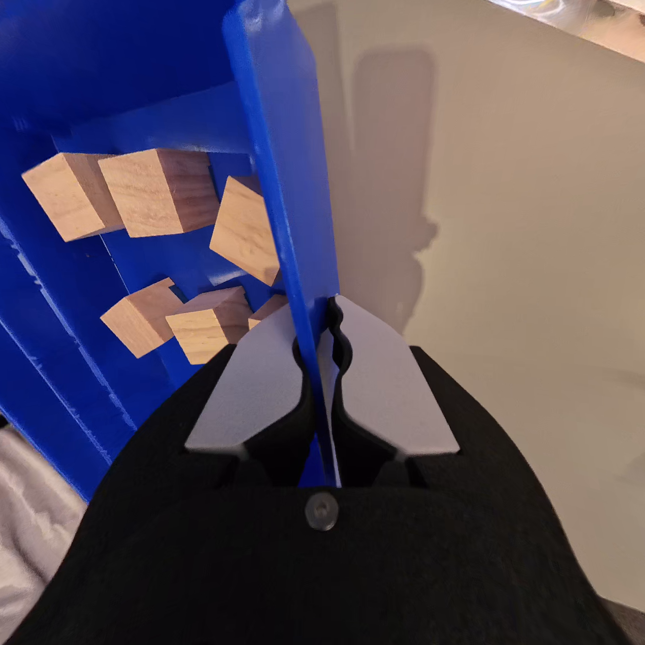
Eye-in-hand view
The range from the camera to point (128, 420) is 24 centimetres.
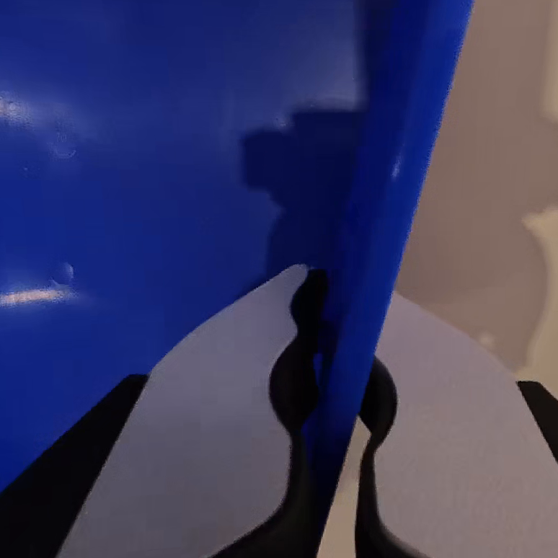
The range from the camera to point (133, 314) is 21 centimetres.
